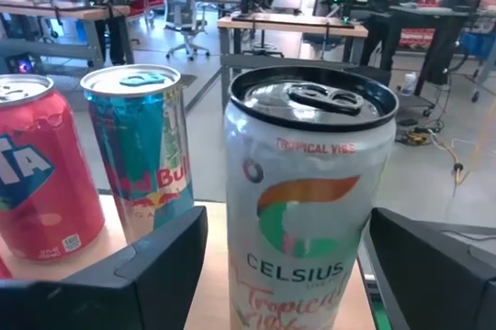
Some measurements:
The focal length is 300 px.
Q: Poking the red strawberry Fanta can at (26, 163) so it drifts away from the blue Red Bull can at (132, 92): right or left side, as the camera sees it? Answer in JSON.
A: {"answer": "right"}
Q: Which horizontal direction in the camera image points from the red strawberry Fanta can at (26, 163) toward the blue Red Bull can at (132, 92): right or left? Answer in JSON.
A: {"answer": "right"}
